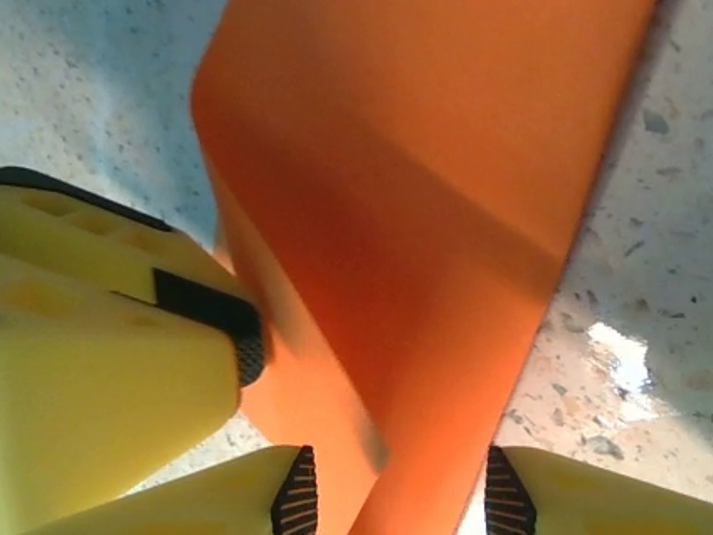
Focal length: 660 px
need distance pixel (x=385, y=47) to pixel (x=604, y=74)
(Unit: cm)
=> 4 cm
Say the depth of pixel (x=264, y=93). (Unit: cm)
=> 15 cm
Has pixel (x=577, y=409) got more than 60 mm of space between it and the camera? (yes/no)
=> yes
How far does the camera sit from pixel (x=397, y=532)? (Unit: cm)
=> 15 cm
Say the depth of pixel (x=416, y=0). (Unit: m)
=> 0.11 m
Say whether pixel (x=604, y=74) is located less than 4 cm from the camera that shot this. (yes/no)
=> no
